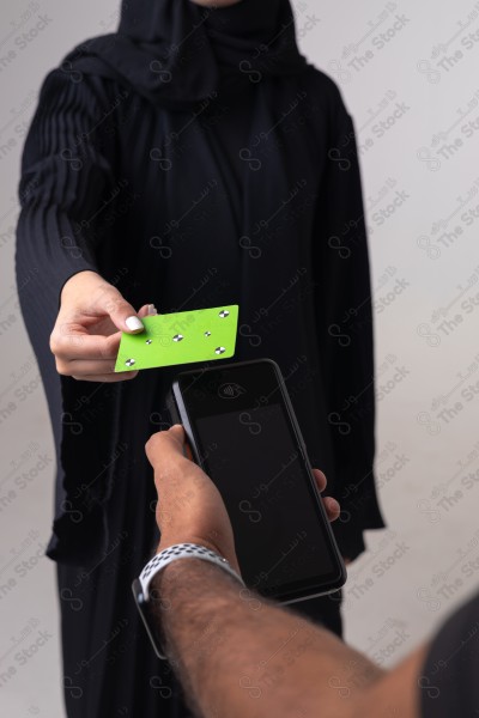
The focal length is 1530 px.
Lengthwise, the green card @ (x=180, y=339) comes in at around 0.082m.
